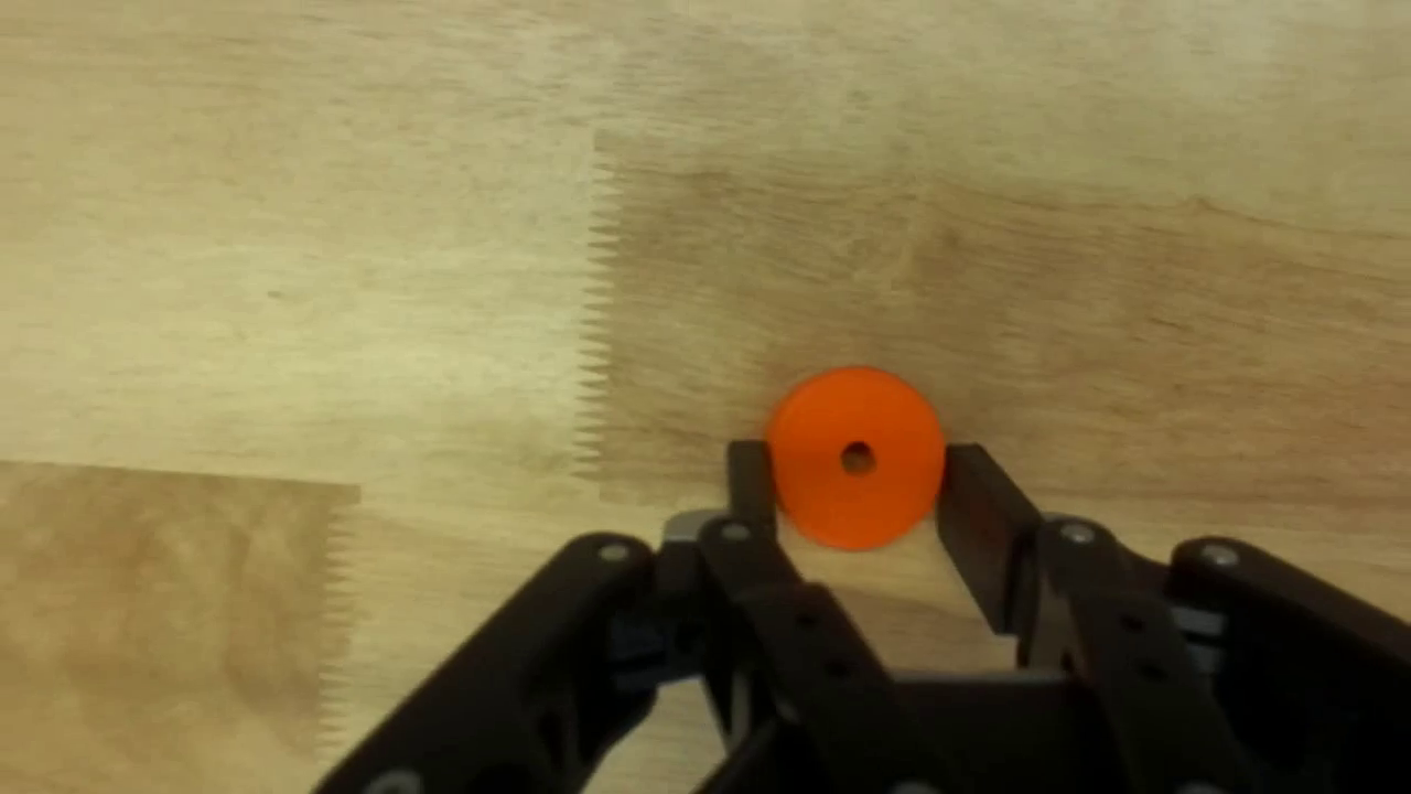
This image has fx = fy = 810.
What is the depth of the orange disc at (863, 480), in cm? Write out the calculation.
Actual size ≈ 3.6 cm
Edges: (841, 369), (877, 546)
Apparent size = √((877 - 841)² + (546 - 369)²) = 181 px
Depth = focal length × actual size / apparent size = 810 × 3.6 / 181 = 16.1 cm
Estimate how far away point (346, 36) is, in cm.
16.1
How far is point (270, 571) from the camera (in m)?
0.166
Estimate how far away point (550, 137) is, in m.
0.164
